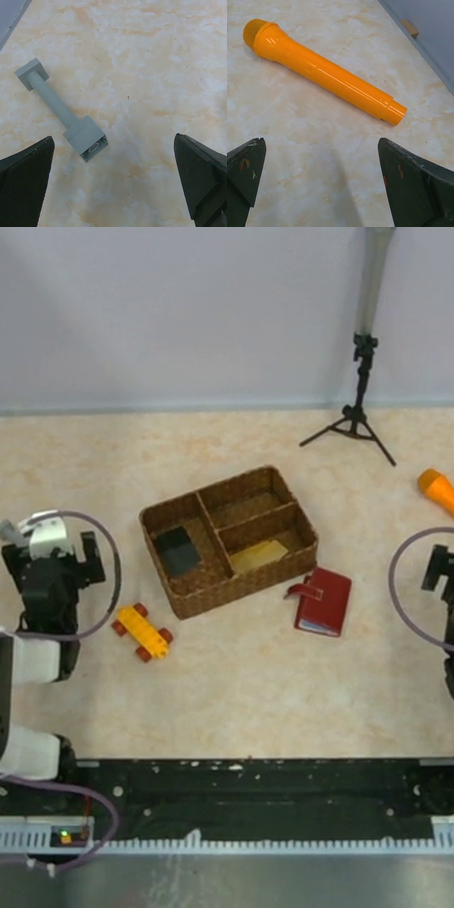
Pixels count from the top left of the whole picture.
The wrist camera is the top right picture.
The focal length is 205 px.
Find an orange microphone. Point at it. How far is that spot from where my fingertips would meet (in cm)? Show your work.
Where the fingertips would meet: pixel (320, 143), depth ≈ 14.9 cm
Orange microphone: pixel (324, 70), depth ≈ 24.9 cm
Ahead = object depth - fingertip depth = 24.9 - 14.9 = 10.0 cm
Right of the fingertips ≈ 0.2 cm
Down from the fingertips ≈ -7.4 cm
Straight-line distance = √(ahead² + right² + down²) = √(10.0² + 0.2² + (-7.4)²) = 12.4 cm
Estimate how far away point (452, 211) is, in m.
0.06
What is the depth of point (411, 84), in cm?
29.2
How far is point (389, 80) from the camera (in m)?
0.29
